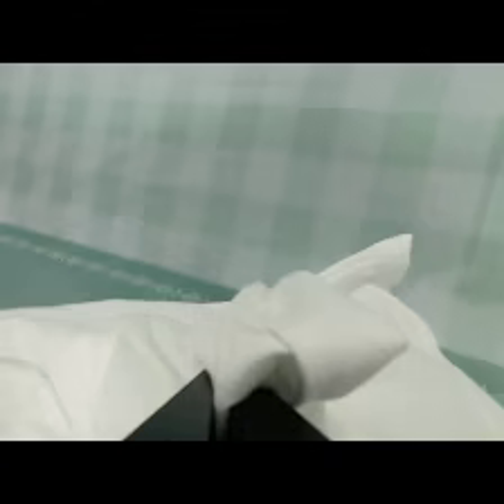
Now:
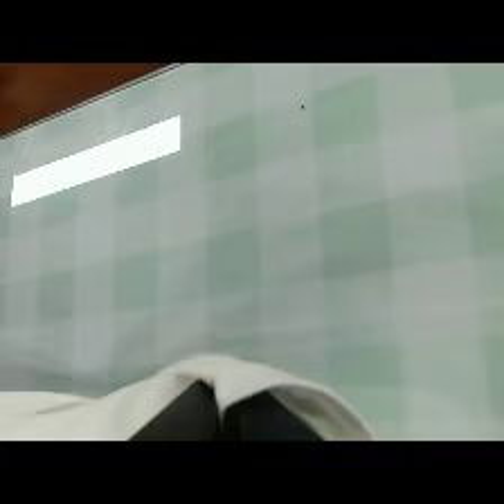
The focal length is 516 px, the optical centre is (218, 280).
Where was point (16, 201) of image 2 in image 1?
out of view
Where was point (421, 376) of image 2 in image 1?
out of view
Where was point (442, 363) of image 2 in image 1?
out of view
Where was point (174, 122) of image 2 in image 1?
out of view
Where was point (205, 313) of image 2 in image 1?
out of view
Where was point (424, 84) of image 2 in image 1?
out of view
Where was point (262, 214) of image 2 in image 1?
out of view
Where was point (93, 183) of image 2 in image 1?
out of view
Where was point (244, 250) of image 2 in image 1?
out of view
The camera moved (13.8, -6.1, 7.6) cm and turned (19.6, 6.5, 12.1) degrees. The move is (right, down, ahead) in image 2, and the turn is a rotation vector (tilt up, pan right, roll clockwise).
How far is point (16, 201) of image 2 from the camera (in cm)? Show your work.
Match in image 1: out of view, so can't triangulate
Depth by eye ~ 44.4 cm
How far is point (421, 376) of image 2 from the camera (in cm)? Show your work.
Match in image 1: out of view, so can't triangulate
Depth by eye ~ 25.1 cm
